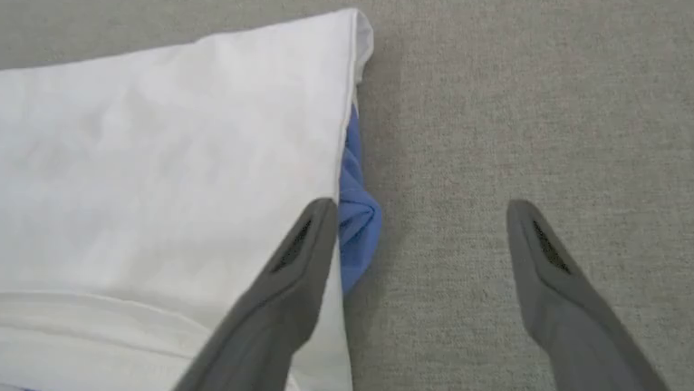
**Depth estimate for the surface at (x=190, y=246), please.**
20.5 cm

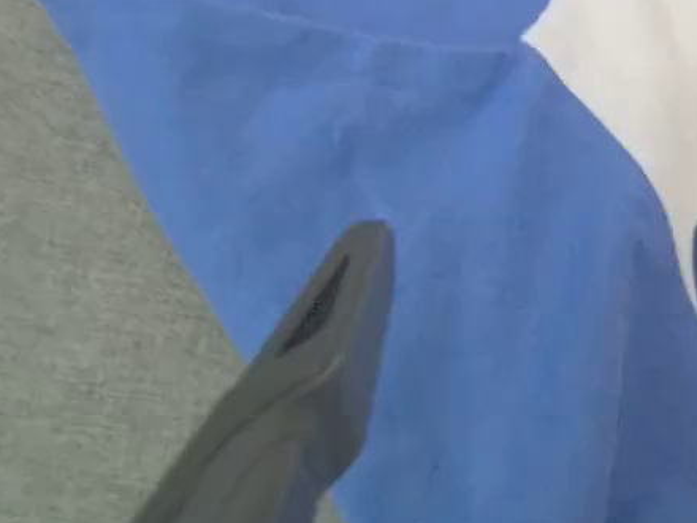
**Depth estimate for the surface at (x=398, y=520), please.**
16.0 cm

